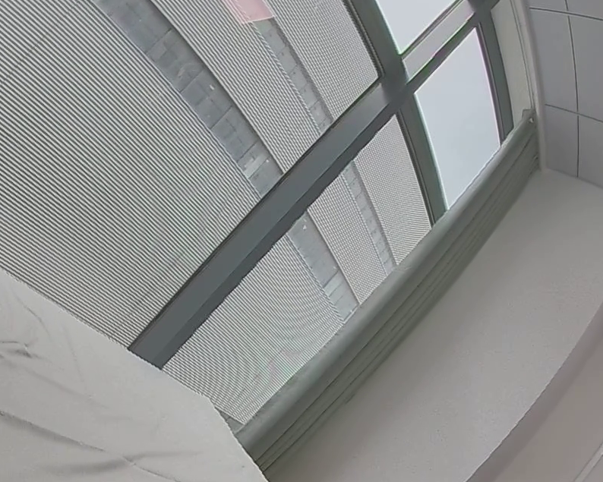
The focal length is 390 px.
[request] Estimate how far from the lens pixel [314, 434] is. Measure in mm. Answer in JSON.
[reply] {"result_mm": 2006}
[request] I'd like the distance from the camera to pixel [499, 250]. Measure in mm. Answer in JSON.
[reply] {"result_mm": 2425}
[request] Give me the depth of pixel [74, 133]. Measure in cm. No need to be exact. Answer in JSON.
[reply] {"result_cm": 107}
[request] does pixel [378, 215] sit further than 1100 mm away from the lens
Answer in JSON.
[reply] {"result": true}
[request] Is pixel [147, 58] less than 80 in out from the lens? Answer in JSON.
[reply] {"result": true}
